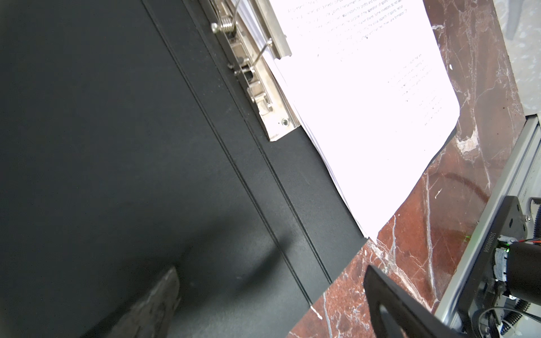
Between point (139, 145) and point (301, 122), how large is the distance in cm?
9.6

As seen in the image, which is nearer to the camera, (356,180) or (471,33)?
(356,180)

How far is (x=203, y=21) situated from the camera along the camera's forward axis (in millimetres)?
109

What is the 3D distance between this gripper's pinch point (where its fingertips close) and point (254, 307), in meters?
0.035

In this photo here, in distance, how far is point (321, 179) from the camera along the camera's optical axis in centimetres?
13.9

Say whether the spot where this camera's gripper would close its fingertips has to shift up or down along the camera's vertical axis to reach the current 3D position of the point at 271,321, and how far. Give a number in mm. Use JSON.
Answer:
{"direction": "down", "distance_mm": 39}

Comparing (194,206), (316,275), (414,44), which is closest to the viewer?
(194,206)

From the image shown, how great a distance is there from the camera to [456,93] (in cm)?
23.7

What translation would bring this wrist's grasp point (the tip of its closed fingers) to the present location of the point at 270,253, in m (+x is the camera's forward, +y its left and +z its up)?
(0.026, -0.001, 0.001)

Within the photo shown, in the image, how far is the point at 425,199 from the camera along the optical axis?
0.651ft

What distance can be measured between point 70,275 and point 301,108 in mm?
144

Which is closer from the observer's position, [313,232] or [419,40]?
[313,232]

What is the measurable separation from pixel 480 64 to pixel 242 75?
36.8 centimetres

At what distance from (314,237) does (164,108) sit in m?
0.120

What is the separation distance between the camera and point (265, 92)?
0.120m

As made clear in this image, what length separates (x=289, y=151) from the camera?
0.422 ft

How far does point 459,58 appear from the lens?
247mm

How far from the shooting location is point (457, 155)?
9.13 inches

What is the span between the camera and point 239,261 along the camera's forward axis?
11.2 centimetres

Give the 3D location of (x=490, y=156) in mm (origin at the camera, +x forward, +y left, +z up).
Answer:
(273, -319, 16)

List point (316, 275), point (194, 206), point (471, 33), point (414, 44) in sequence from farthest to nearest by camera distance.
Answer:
point (471, 33), point (414, 44), point (316, 275), point (194, 206)

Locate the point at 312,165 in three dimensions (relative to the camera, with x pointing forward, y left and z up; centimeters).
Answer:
(13.6, -3.1, 0.2)

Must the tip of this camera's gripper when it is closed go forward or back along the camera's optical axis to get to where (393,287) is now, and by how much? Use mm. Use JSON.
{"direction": "back", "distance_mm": 18}

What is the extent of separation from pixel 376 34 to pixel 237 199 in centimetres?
18.2

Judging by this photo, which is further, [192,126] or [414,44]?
[414,44]

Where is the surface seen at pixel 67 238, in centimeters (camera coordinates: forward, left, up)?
(8.1, 8.6, -2.8)

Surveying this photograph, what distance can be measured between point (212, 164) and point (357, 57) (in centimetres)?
14.4
